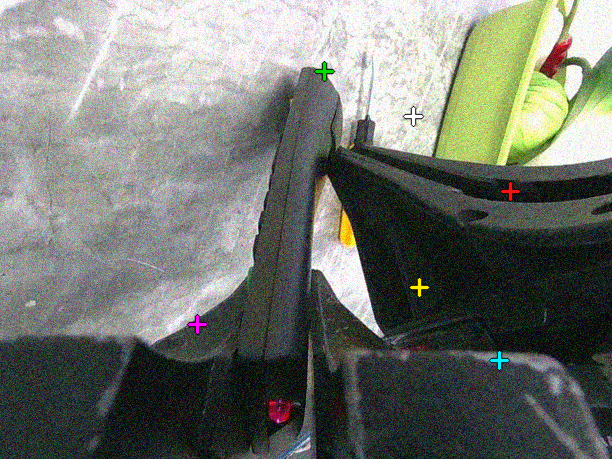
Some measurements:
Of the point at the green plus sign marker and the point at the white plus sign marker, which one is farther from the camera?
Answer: the point at the white plus sign marker
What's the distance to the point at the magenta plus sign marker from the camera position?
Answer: 0.089 metres
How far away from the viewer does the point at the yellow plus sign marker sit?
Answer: 0.130 metres
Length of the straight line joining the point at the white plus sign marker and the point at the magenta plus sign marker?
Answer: 0.329 metres
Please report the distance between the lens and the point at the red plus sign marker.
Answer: 0.123 metres
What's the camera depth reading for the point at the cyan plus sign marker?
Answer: 0.033 metres
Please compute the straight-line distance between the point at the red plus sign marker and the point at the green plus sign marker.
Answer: 0.154 metres
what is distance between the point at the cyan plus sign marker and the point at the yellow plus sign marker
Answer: 0.100 metres
